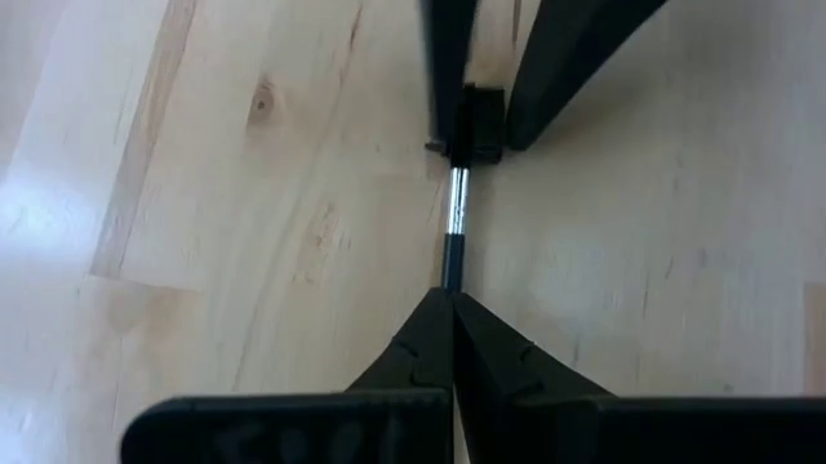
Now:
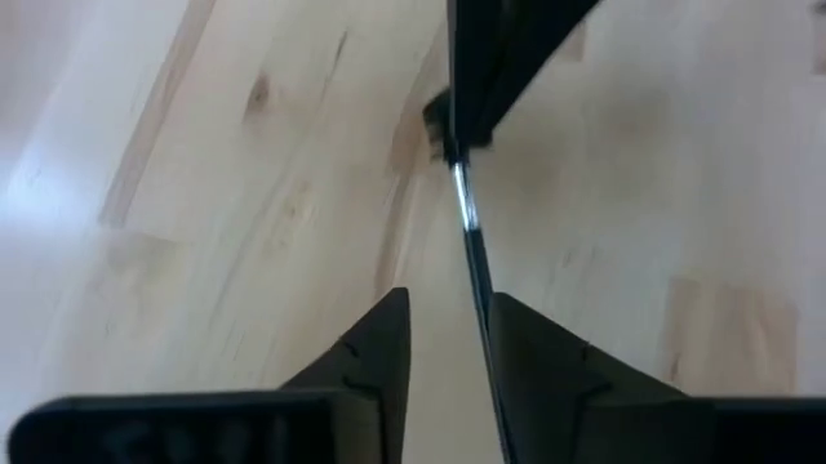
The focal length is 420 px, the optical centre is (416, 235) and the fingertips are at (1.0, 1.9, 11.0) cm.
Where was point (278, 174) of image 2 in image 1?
[294, 196]
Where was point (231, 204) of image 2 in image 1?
[243, 238]
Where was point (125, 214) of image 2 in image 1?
[121, 262]
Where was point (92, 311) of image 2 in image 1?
[96, 381]
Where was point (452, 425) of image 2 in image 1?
out of view
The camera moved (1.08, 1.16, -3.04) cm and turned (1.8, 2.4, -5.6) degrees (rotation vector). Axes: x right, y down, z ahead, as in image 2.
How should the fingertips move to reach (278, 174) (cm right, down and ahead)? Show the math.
Same point in image 1: (294, 196)
Lens distortion: small
Without the rotation = (294, 196) rotated by (-1.8, -2.4, 5.6) degrees = (279, 196)
Shift in y = 196 - 174 = 22 px
Pixels from centre = 196 - 235 = -39 px
Depth = (focal length * move down - pixels from centre * move ahead) / shift = (420 * 1.16 - (-39) * (-3.04)) / 22 = (487.2 - 118.56) / 22 = 368.64 / 22 = 16.8 cm
Right of the camera = (x - centre x) * depth / focal length = (278 - 416) * 16.8 / 420 = -5.5 cm
Down from the camera = (y - centre y) * depth / focal length = (174 - 235) * 16.8 / 420 = -2.4 cm
From the fingertips = (right, down, depth) - fingertips = (-5.5, -2.4, 16.8) - (1.0, 1.9, 11.0) = (-6.5, -4.3, 5.8) cm
Between the fingers? no
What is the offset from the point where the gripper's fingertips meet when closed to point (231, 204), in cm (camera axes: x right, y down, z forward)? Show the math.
Same point in image 1: (243, 238)
Lens distortion: small
Without the rotation = (243, 238) rotated by (-1.8, -2.4, 5.6) degrees = (222, 233)
Shift in y = 233 - 204 = 29 px
Pixels from centre = 233 - 235 = -2 px
Depth = (focal length * move down - pixels from centre * move ahead) / shift = (420 * 1.16 - (-2) * (-3.04)) / 29 = (487.2 - 6.08) / 29 = 481.12 / 29 = 16.6 cm
Right of the camera = (x - centre x) * depth / focal length = (231 - 416) * 16.6 / 420 = -7.3 cm
Down from the camera = (y - centre y) * depth / focal length = (204 - 235) * 16.6 / 420 = -1.2 cm
From the fingertips = (right, down, depth) - fingertips = (-7.3, -1.2, 16.6) - (1.0, 1.9, 11.0) = (-8.3, -3.1, 5.6) cm
Between the fingers? no
